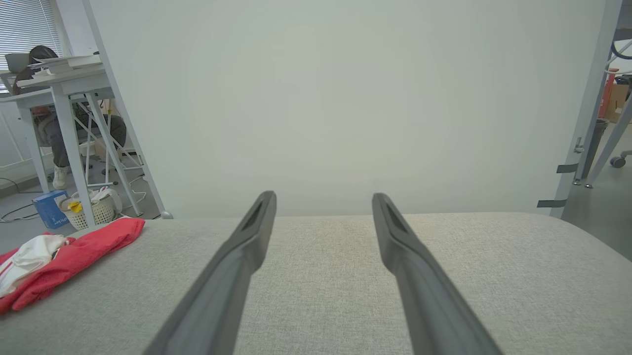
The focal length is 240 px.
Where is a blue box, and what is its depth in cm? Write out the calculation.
Pixel: (47, 201)
Opposite edges: (48, 193), (61, 225)
Apparent size = sqrt((61 - 48)^2 + (225 - 193)^2) = 35 px
Real size ≈ 18.2 cm
Distance from the camera = focal length * real size / apparent size = 240 * 18.2 / 35 = 124.8 cm
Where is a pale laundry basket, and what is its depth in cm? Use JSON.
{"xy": [101, 206], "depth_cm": 118.8}
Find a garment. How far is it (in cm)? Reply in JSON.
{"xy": [101, 242], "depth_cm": 38.2}
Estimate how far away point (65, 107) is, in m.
0.896
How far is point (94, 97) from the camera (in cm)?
114.4
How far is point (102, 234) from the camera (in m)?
0.407
